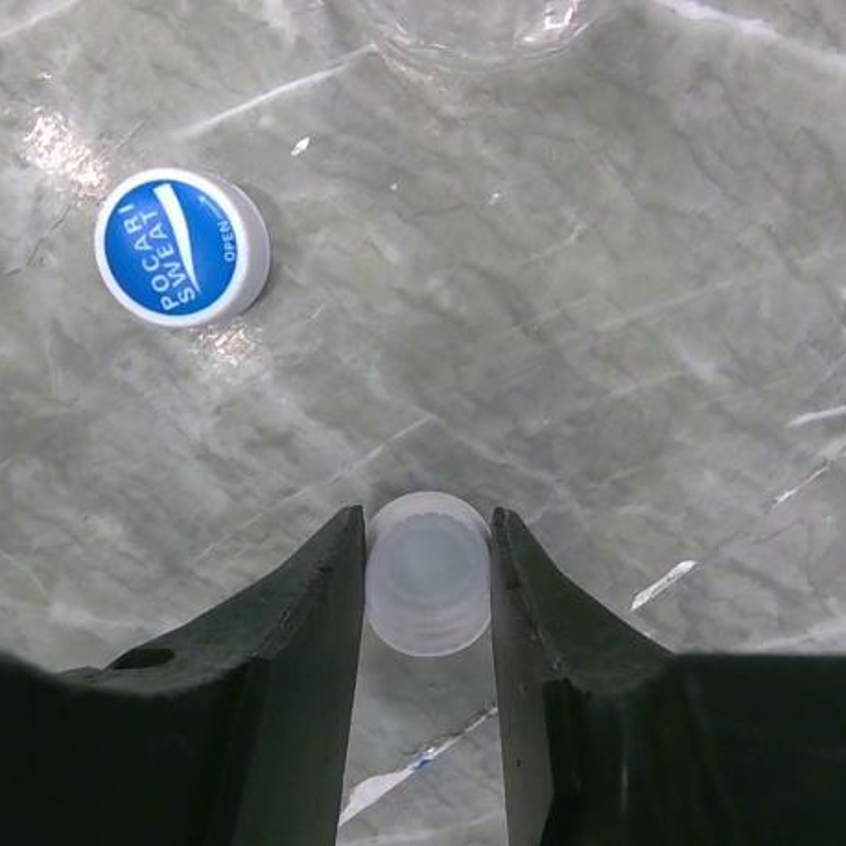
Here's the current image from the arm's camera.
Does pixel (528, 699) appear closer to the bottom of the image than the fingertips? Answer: Yes.
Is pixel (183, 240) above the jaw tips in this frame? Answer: Yes.
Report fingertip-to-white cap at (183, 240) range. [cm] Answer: 7.2 cm.
